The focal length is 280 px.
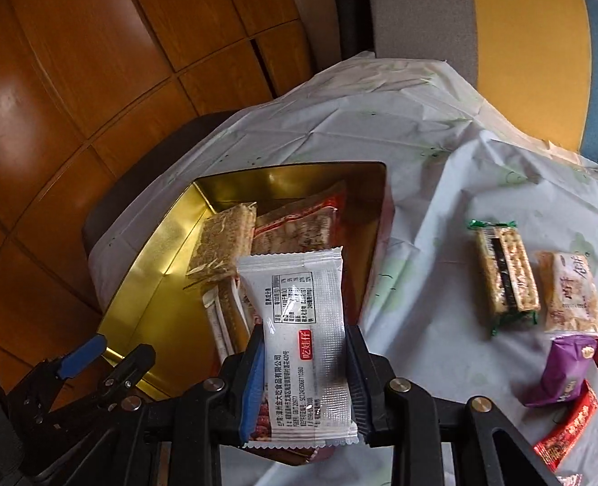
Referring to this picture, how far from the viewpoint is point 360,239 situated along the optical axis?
276 millimetres

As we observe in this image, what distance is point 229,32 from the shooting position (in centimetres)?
85.9

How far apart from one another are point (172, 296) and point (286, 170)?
0.682 feet

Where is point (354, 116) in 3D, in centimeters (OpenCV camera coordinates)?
(9.9, -22.9, 45.6)

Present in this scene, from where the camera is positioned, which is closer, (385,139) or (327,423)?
(327,423)

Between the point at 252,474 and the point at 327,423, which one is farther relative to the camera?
the point at 252,474

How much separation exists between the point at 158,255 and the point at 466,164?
414 millimetres

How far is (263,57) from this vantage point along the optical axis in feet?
3.364

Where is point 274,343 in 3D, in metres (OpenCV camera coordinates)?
(-0.010, 0.041, 0.107)

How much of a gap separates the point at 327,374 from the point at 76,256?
0.966 m

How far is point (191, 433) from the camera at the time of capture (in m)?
0.054

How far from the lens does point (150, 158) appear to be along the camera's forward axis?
0.723 meters

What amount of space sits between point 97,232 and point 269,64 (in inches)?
39.20

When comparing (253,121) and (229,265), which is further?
(253,121)

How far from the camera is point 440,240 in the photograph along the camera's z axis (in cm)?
25.0

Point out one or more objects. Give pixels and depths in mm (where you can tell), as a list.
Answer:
- purple packet (560, 372)
- orange-labelled packet (572, 293)
- green-ended cracker pack (506, 277): 182 mm
- gold tin (154, 268): 330 mm

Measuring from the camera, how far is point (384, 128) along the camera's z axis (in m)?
0.404

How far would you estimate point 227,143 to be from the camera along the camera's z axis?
0.551m
